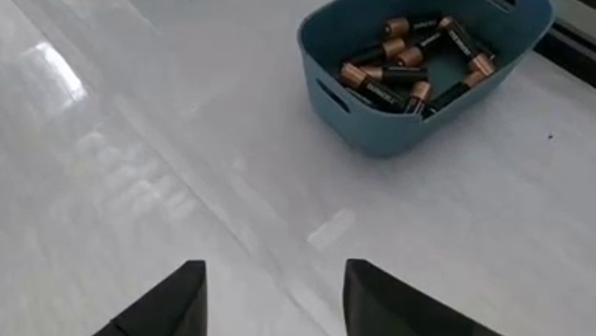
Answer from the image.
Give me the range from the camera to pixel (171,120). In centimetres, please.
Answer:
36.6cm
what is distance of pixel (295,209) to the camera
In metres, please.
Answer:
0.327m
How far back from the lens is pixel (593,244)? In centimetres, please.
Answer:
31.7cm
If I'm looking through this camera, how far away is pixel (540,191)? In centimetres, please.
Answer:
33.7cm
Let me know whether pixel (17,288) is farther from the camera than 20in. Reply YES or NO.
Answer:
NO
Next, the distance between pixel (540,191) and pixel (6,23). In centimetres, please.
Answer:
45.7cm
